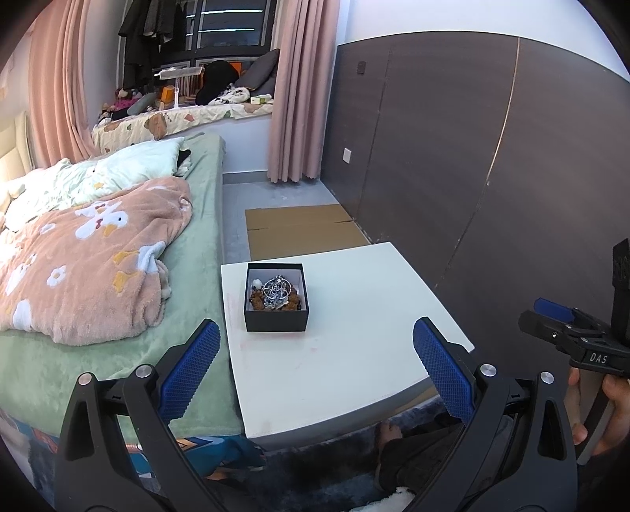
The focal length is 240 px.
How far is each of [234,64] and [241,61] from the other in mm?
137

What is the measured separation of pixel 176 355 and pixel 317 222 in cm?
148.4

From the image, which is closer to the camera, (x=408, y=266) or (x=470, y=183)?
(x=408, y=266)

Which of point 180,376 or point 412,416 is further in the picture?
point 412,416

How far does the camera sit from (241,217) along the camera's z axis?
150.8cm

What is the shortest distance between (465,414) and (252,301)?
0.398m

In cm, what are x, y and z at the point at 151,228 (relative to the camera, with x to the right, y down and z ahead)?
(-40.9, -6.1, 50.4)

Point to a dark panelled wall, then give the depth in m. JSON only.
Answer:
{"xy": [491, 157], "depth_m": 0.597}

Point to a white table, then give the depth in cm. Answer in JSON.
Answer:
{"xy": [354, 354], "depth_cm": 38.9}

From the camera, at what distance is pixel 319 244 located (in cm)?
135.9

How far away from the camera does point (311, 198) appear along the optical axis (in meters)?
1.797

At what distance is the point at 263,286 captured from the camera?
1.461ft

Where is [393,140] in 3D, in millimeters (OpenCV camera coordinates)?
(395, -562, 1077)

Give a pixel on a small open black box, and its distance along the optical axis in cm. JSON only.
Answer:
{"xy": [275, 313], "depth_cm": 37.4}

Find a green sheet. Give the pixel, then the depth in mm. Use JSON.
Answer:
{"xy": [189, 236], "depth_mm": 591}

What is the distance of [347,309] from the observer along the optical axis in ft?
1.531

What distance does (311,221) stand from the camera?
5.060 ft

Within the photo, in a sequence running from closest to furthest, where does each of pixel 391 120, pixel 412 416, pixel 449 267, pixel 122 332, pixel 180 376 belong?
pixel 180 376 → pixel 122 332 → pixel 412 416 → pixel 449 267 → pixel 391 120

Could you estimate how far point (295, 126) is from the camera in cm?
160.5

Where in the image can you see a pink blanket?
(90, 256)

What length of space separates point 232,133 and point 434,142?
4.727 feet

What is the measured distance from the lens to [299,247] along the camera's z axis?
1328mm
